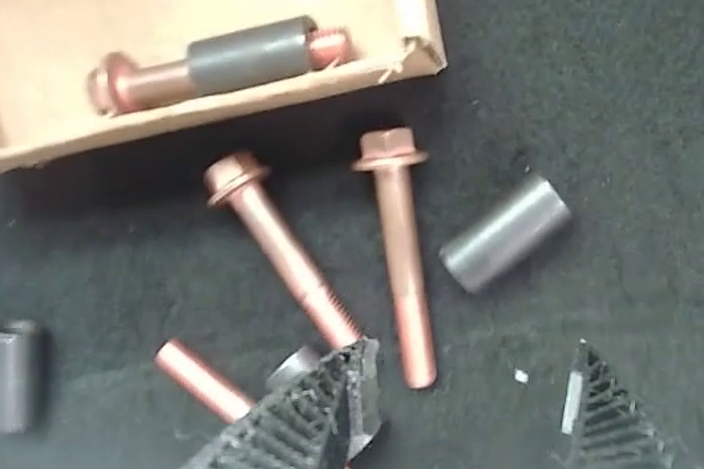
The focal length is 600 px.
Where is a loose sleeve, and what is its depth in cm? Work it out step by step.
Pixel: (505, 234)
Edge pixels: (452, 277), (557, 193)
Apparent size = sqrt((557 - 452)^2 + (277 - 193)^2) = 134 px
Real size: about 3.6 cm
Depth = focal length * real size / apparent size = 600 * 3.6 / 134 = 16.1 cm
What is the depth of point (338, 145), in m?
0.182
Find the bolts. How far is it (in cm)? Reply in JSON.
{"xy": [279, 242], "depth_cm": 17.4}
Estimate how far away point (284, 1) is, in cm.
17.0
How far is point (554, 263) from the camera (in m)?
0.174
